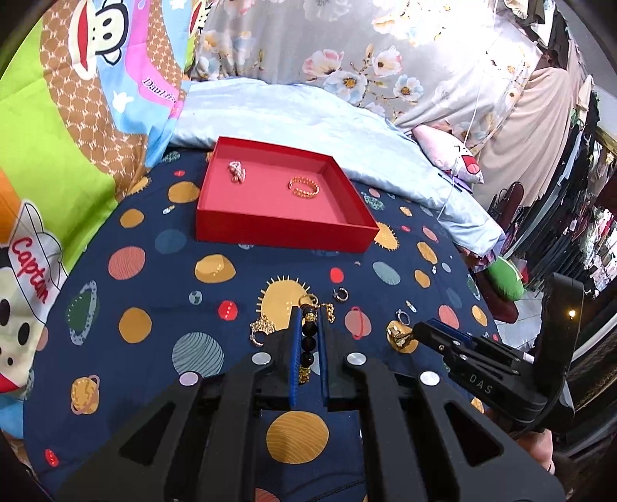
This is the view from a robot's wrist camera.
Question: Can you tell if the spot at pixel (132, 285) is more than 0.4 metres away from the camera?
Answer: No.

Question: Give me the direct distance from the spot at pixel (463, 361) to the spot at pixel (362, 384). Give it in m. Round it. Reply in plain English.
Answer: Between the spot at pixel (463, 361) and the spot at pixel (362, 384), the distance is 0.12 metres.

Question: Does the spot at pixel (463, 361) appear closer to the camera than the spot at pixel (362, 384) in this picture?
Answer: No.

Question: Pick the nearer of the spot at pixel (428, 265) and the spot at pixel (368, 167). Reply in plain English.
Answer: Measured from the camera, the closer of the spot at pixel (428, 265) and the spot at pixel (368, 167) is the spot at pixel (428, 265).

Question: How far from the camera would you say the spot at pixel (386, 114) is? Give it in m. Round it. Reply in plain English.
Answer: The z-distance from the camera to the spot at pixel (386, 114) is 1.13 metres.

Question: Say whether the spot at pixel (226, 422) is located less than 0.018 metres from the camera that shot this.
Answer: No.

